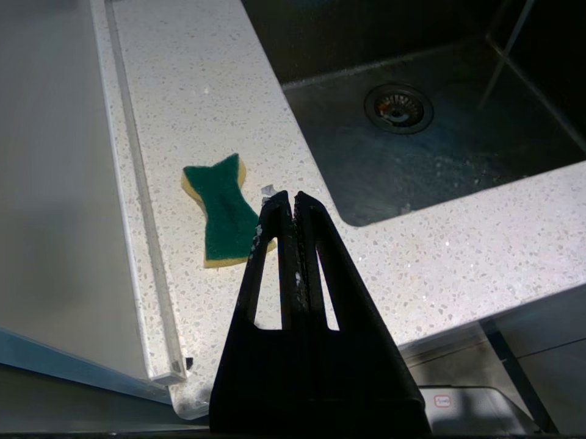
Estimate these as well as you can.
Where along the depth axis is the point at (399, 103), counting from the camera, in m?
0.725 m
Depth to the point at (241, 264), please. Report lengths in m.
0.317 m
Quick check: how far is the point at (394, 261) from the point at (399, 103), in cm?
48.1 cm
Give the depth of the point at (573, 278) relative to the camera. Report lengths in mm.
324 mm
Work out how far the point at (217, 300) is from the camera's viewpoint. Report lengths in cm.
30.4 cm
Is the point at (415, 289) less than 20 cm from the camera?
nope
